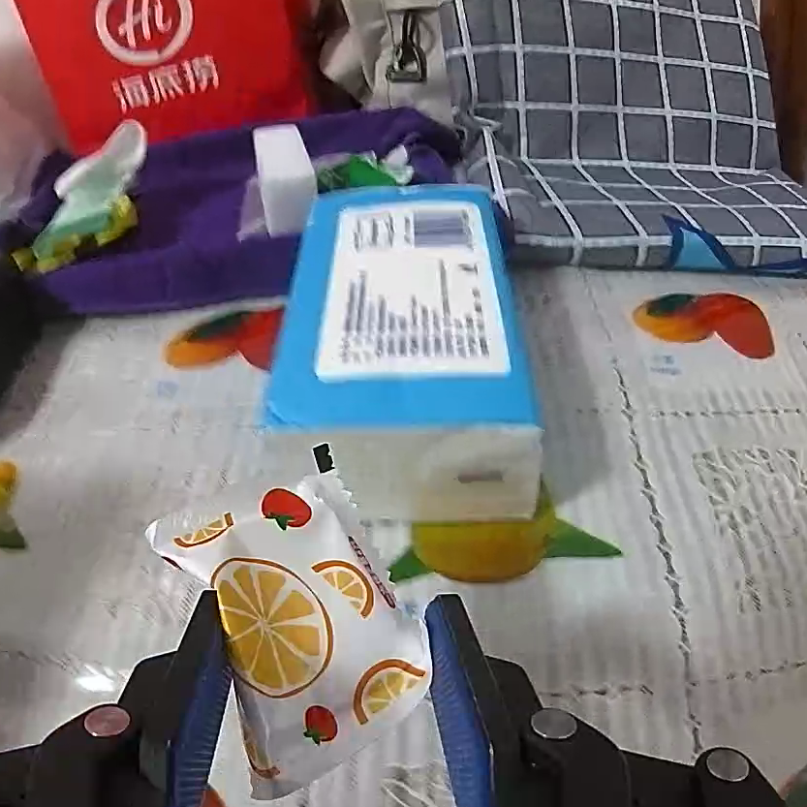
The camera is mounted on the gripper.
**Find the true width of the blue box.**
85 millimeters

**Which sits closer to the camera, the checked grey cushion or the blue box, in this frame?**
the blue box

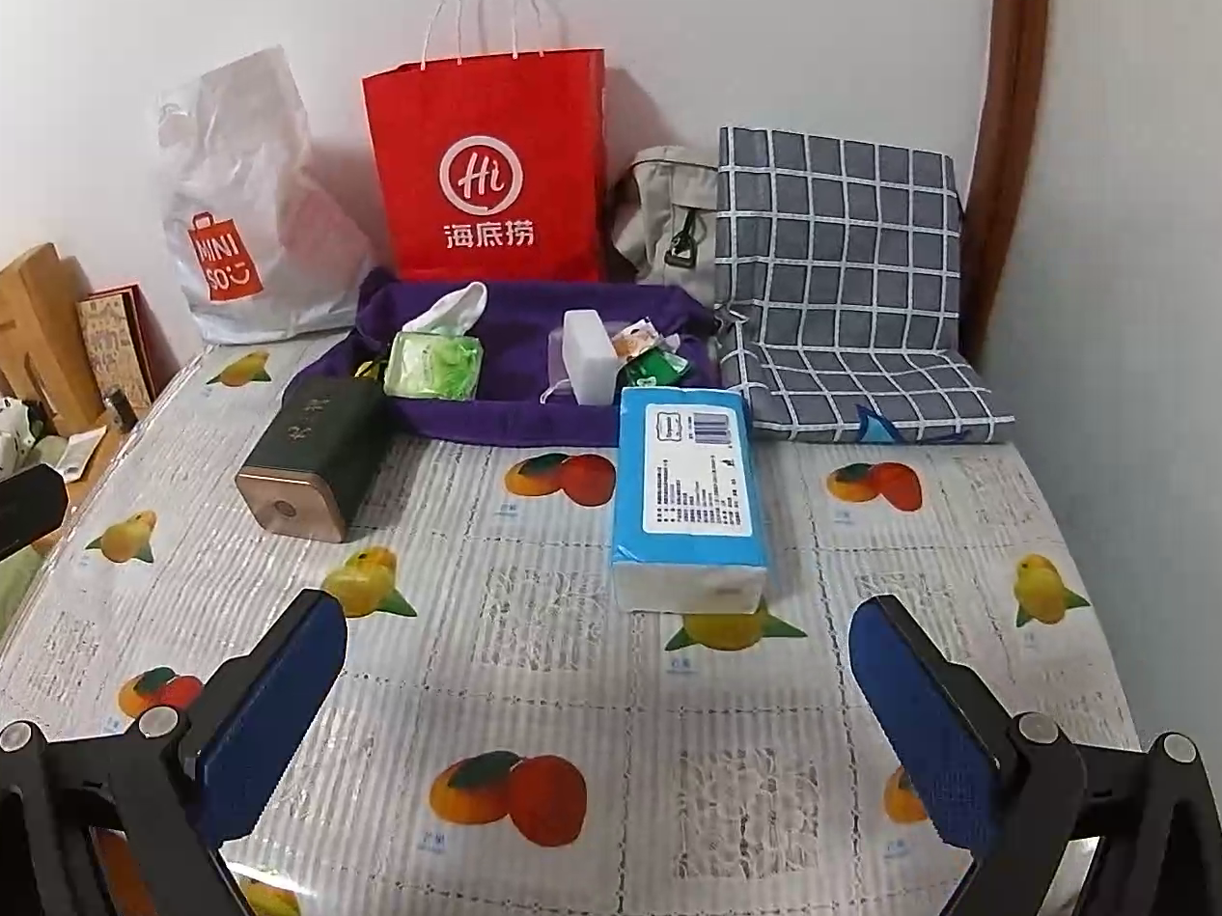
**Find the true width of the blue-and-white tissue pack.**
89 millimeters

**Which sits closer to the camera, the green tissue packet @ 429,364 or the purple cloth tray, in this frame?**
the green tissue packet

